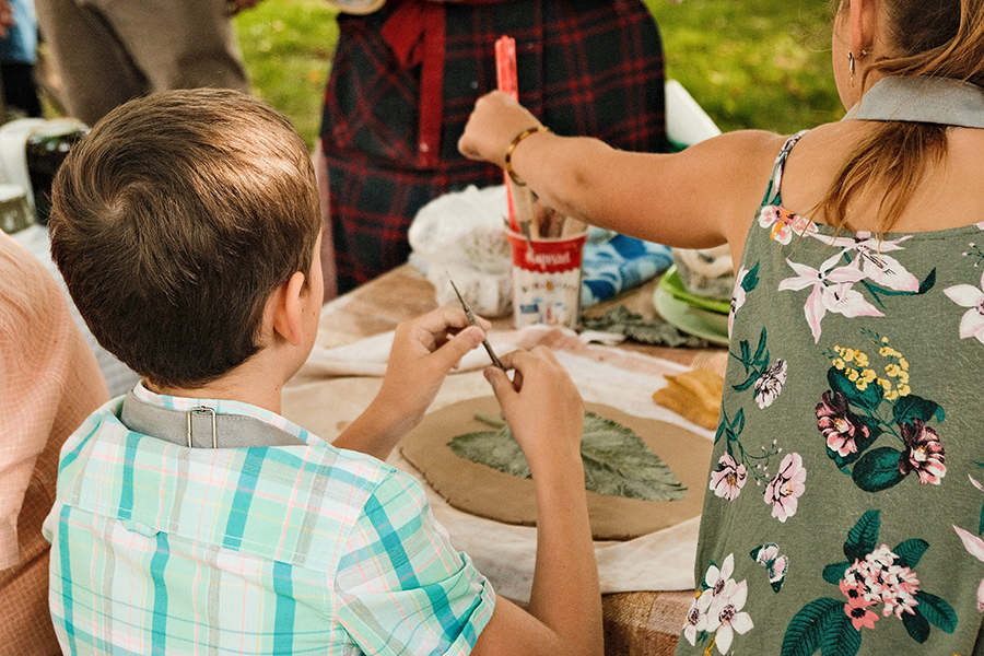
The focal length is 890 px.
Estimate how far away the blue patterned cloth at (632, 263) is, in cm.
163.6
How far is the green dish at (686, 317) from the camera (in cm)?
146.6
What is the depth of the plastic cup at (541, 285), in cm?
144.8
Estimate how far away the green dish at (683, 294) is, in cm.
147.3
